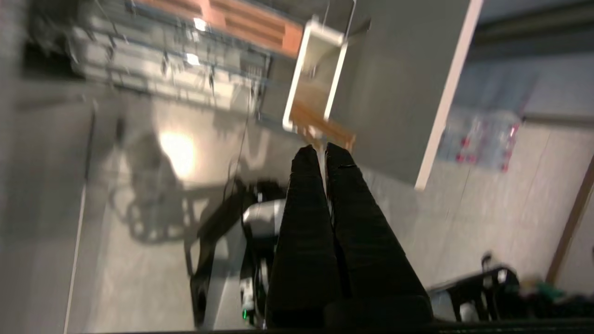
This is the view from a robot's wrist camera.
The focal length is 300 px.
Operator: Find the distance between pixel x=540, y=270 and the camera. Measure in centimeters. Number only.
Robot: 220.0
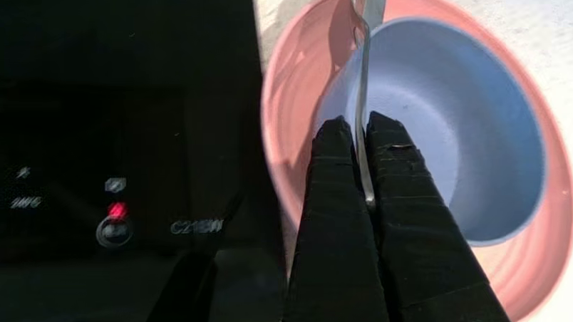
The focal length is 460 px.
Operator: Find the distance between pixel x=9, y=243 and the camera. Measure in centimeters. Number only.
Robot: 17.3
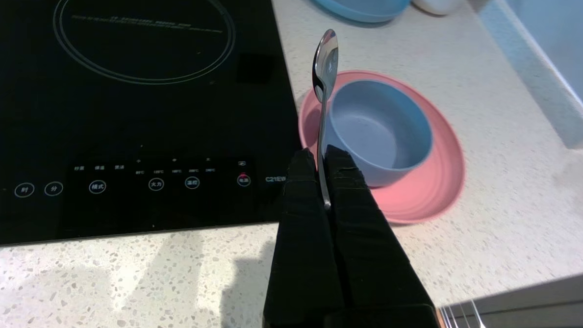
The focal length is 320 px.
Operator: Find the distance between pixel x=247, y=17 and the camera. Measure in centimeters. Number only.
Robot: 42.2
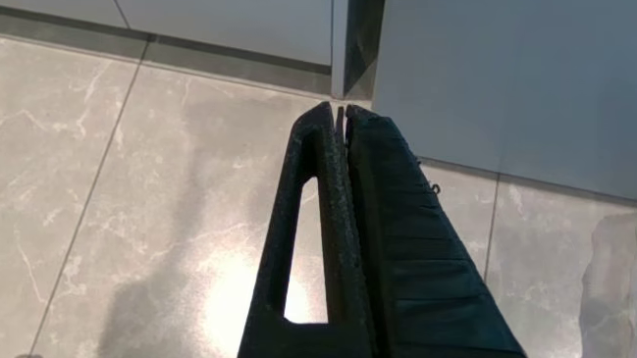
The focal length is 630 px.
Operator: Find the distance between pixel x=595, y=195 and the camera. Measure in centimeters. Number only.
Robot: 86.5
